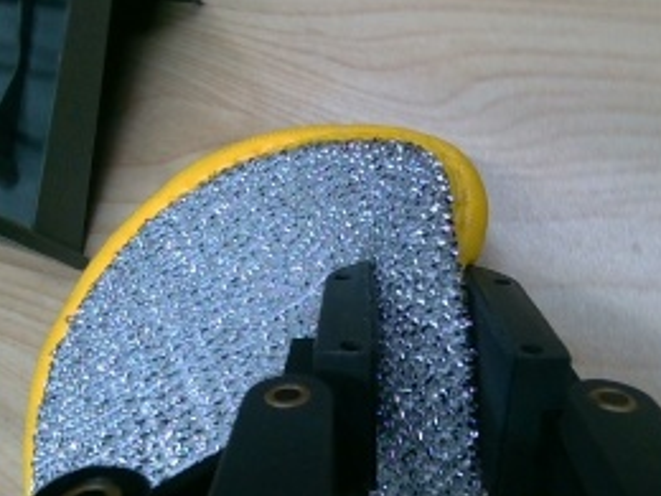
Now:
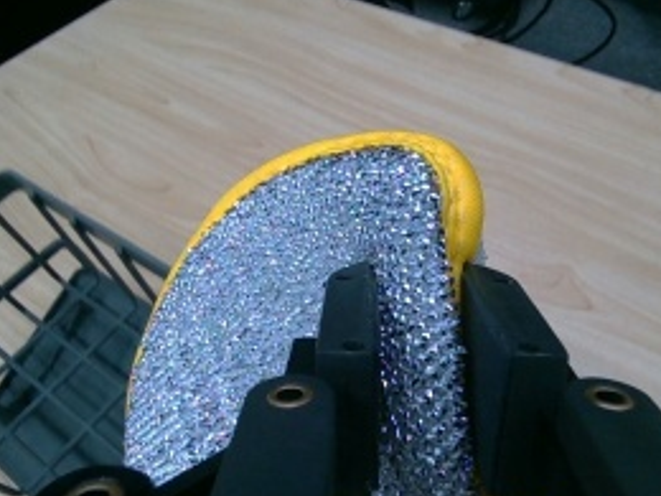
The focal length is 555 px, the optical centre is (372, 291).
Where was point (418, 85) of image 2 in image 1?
out of view
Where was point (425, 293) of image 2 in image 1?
moved
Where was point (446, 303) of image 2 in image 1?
moved
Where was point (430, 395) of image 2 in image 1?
moved
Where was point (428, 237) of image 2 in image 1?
moved
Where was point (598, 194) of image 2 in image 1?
out of view
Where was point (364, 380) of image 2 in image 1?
on the gripper
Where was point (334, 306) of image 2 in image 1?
on the gripper
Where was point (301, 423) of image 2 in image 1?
on the gripper
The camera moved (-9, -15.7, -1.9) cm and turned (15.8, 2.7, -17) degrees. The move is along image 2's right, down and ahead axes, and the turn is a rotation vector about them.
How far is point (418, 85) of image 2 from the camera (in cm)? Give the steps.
Same point in image 1: out of view, so can't triangulate
Depth ~ 38.6 cm
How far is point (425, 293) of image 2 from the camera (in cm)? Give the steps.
Same point in image 1: it moved, so can't triangulate
Depth ~ 9.2 cm
